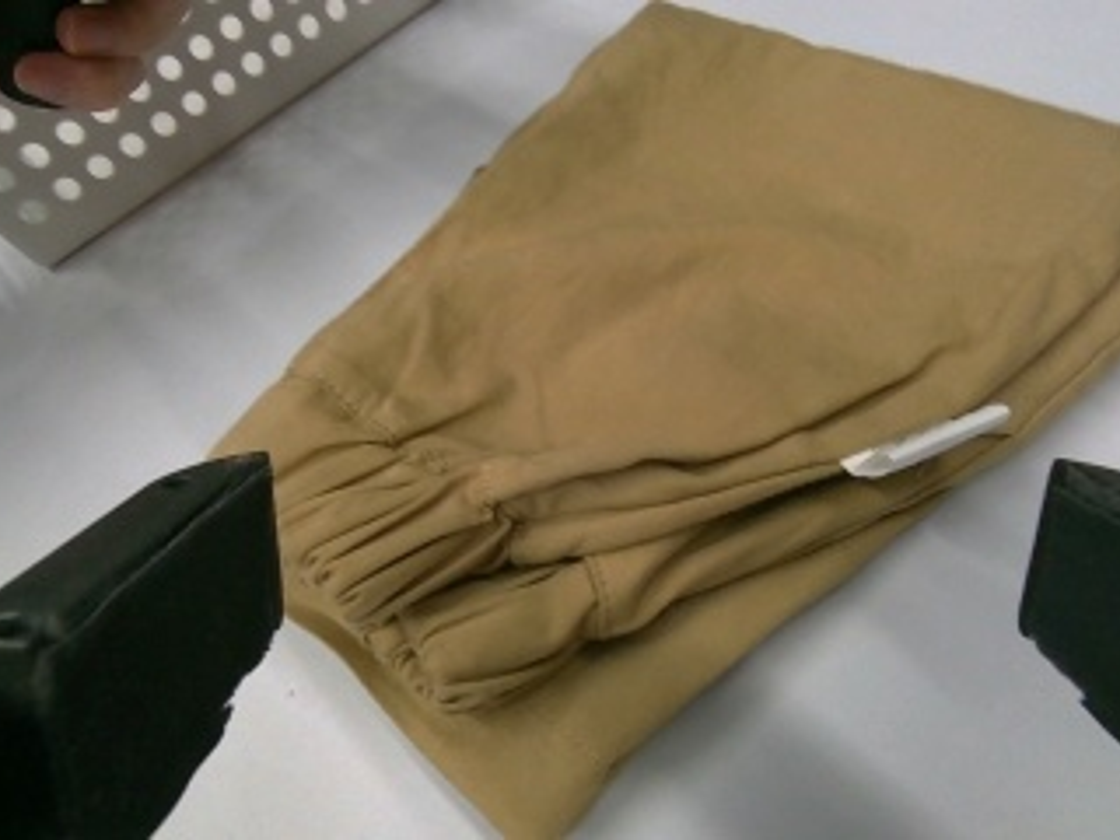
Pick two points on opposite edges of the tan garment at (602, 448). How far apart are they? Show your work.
Physical size ≈ 21.2 cm
Opposite edges: (364, 678), (976, 88)
Size in the image = √((976 − 364)² + (678 − 88)²) = 850 px
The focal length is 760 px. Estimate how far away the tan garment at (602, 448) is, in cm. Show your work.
Distance from the camera = focal length × physical size / size in the image = 760 × 21.2 / 850 = 19.0 cm
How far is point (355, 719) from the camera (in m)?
0.169
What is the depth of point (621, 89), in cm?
23.1
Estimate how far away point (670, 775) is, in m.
0.147
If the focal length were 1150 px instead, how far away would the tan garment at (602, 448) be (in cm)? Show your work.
Distance from the camera = focal length × physical size / size in the image = 1150 × 21.2 / 850 = 28.7 cm
